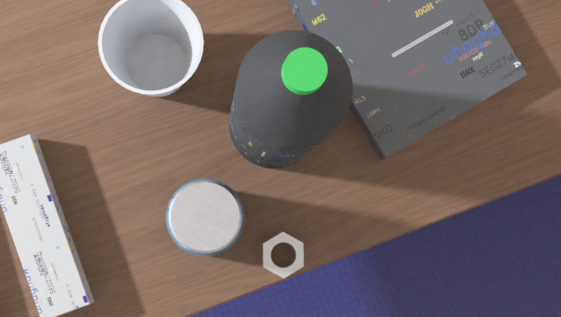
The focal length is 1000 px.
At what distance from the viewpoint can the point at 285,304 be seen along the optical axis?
5.626 feet

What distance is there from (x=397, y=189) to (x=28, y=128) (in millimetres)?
365

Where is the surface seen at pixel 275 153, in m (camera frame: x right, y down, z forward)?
(-0.004, -0.004, 0.823)

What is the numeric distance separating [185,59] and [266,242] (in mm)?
195

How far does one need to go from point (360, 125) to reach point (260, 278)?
17.9 centimetres

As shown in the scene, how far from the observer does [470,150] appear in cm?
99.4

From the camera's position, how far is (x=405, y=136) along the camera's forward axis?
3.150 ft

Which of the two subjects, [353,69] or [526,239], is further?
[526,239]

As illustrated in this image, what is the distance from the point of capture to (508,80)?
97.3 centimetres

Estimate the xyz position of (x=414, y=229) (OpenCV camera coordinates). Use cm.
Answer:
(13.2, 7.0, 98.4)

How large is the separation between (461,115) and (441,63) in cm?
6.2

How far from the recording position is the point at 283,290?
1.716 m

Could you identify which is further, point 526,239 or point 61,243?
point 526,239

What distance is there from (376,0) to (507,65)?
5.60 inches

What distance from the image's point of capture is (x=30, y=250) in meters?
0.916

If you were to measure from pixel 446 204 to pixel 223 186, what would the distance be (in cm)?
26.2

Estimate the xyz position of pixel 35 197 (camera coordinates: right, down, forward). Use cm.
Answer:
(-22.6, 3.6, 92.0)

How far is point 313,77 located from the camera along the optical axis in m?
0.672

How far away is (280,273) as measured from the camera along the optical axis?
0.949 m

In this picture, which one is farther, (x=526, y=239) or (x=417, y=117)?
(x=526, y=239)

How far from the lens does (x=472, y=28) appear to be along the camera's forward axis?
97.4 centimetres
